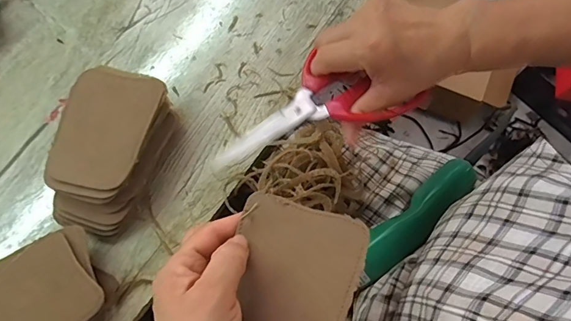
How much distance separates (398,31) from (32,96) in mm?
423

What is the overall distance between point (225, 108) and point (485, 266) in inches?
12.45

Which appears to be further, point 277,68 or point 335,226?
point 277,68

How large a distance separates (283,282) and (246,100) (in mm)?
243

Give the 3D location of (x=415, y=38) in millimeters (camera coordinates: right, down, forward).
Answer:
(95, -89, 282)

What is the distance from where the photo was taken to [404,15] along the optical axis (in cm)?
28.9

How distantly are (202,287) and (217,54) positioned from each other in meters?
0.314

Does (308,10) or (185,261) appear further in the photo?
(308,10)

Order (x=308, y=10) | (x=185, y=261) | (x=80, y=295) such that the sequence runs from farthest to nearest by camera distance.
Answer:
1. (x=308, y=10)
2. (x=80, y=295)
3. (x=185, y=261)

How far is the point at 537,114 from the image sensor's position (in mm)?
951

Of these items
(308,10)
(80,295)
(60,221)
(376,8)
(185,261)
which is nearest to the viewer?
(185,261)

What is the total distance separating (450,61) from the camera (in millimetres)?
292

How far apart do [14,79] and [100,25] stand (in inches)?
4.54

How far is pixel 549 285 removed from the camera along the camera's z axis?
0.622 ft

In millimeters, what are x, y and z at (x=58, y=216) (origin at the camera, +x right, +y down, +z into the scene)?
(-229, 56, 431)

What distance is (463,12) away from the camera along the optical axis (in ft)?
0.968

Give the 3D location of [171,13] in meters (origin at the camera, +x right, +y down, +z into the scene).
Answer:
(-0.138, -0.180, 0.494)

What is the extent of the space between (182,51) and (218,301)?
33.6 cm

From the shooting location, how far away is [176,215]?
42.9 centimetres

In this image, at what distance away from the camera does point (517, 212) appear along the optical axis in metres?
0.243

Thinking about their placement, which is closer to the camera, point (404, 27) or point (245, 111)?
point (404, 27)

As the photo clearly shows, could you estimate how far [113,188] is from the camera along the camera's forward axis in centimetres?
38.9

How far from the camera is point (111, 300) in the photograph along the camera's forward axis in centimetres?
41.1
